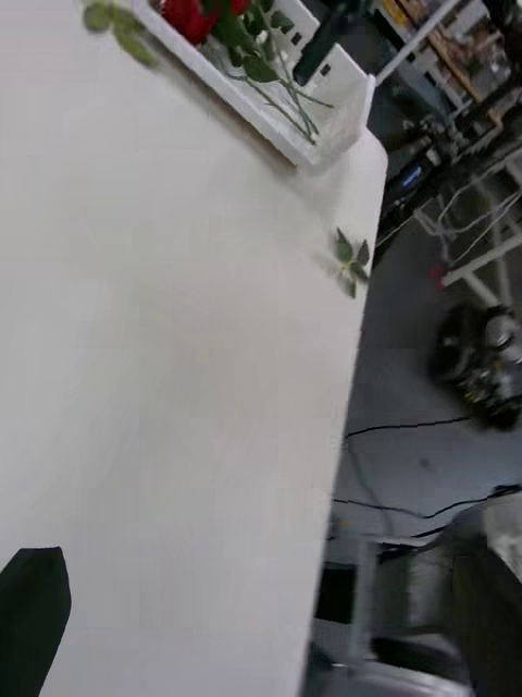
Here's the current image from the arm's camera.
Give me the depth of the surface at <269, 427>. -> 45.3 cm
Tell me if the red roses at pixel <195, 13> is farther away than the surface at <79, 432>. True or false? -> true
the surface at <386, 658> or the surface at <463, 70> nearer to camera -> the surface at <386, 658>
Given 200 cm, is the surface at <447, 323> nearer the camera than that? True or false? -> false
